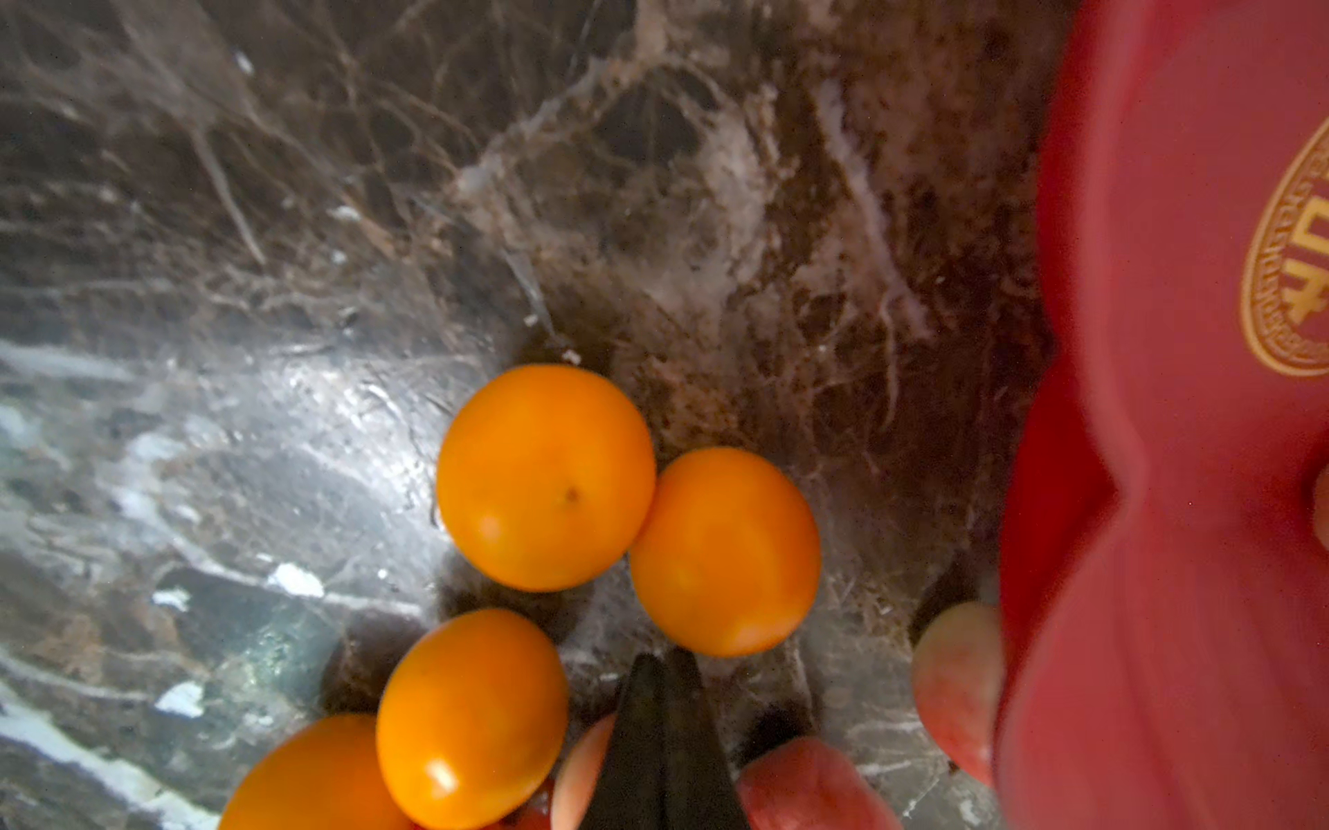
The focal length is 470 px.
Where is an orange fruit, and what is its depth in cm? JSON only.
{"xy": [547, 456], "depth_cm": 6.1}
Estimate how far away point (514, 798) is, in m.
0.080
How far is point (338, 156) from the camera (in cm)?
7.0
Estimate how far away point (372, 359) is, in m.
0.080
